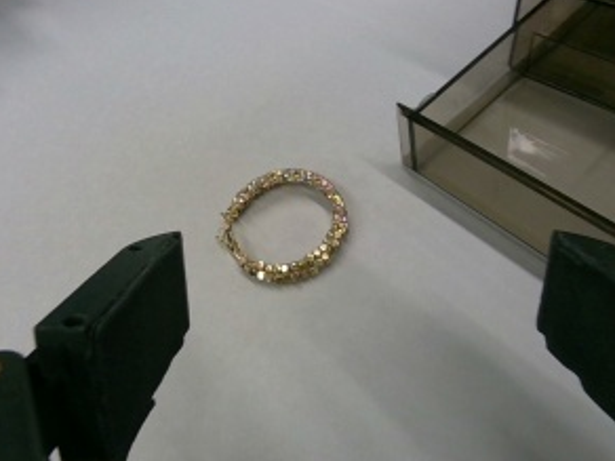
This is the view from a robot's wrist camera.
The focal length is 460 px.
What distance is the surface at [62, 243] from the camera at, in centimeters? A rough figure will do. 19 cm
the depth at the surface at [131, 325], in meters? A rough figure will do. 0.07 m
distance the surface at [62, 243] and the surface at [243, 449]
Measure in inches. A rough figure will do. 4 in
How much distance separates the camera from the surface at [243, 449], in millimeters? 127 mm
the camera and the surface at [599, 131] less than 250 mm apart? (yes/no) Yes
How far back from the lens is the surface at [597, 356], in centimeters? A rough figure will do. 8 cm
